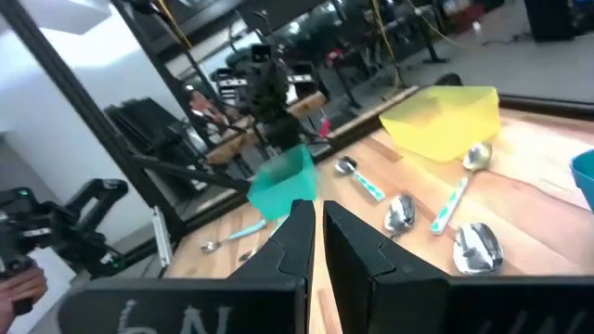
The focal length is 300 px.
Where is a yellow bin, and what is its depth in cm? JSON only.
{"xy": [446, 120], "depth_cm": 43.3}
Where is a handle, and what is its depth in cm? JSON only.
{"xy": [438, 226], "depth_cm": 34.6}
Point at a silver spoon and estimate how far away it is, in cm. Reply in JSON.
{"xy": [477, 159], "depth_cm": 40.6}
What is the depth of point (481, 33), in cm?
426.7
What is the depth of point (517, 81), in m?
2.508
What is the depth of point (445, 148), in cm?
45.2
